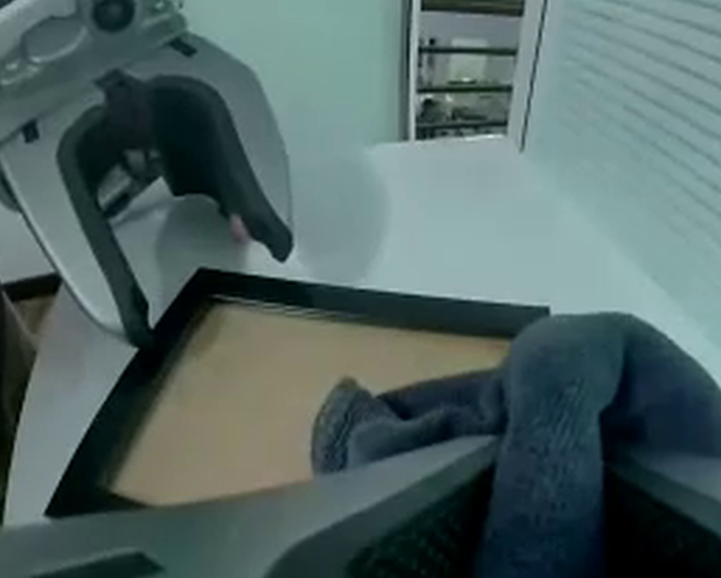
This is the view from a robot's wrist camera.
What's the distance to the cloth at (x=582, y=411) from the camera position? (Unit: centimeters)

8.1 centimeters.

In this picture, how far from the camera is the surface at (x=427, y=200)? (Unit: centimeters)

25.2 centimeters.

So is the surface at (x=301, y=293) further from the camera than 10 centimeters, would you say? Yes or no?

Yes.

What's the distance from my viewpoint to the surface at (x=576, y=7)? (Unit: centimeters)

39.4 centimeters.

